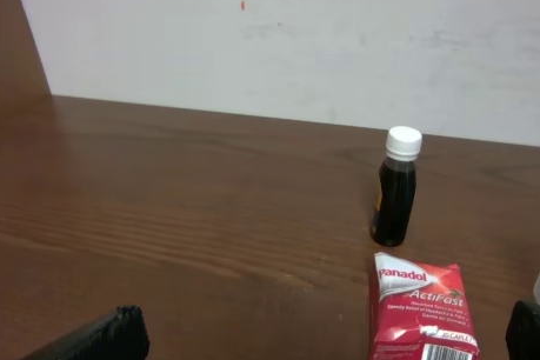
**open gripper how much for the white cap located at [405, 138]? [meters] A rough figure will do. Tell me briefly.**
The white cap located at [405, 138] measures 0.03 meters across.

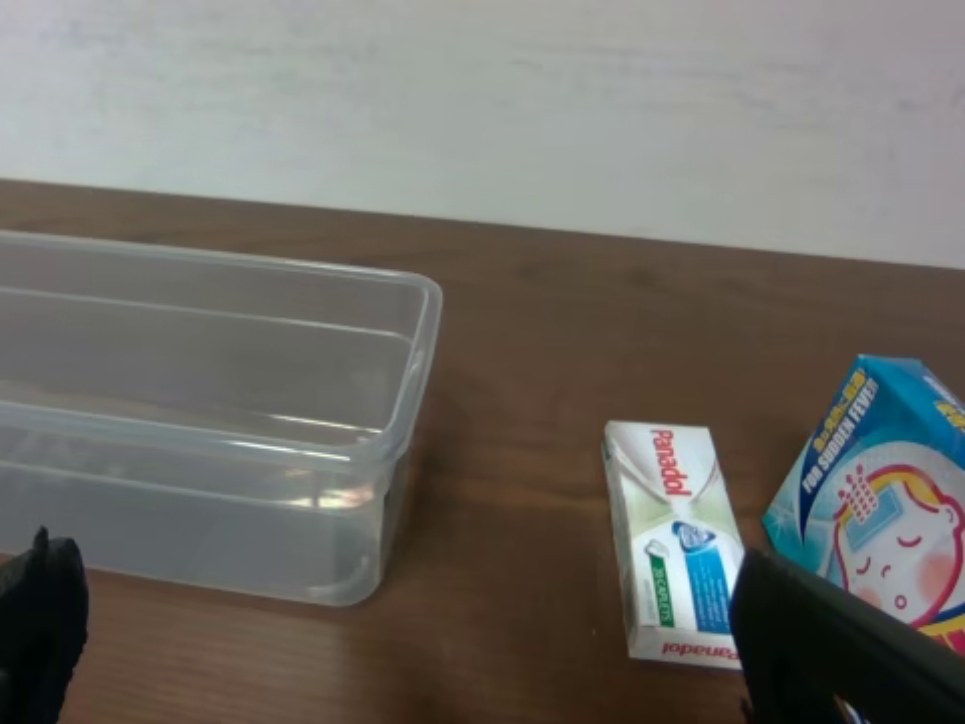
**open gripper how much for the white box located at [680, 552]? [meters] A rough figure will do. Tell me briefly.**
The white box located at [680, 552] measures 0.05 meters across.

